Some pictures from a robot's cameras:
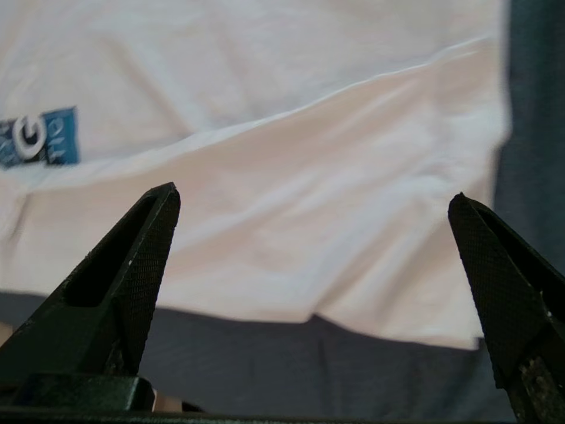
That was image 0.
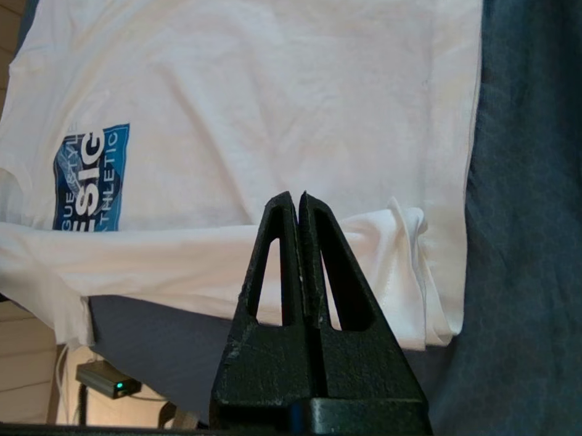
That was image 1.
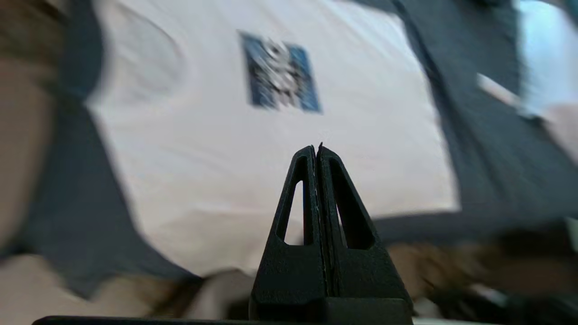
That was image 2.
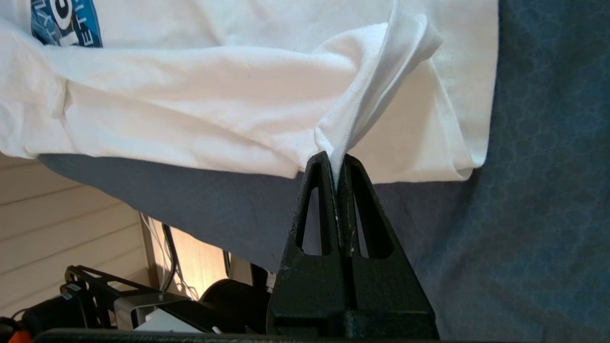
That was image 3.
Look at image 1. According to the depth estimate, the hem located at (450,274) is 0.230 meters from the camera.
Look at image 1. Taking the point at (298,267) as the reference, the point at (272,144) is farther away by 0.223 meters.
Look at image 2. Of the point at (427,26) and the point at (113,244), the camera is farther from the point at (427,26).
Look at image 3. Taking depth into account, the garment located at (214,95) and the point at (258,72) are 0.052 meters apart.
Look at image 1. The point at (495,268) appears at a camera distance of 0.219 meters.
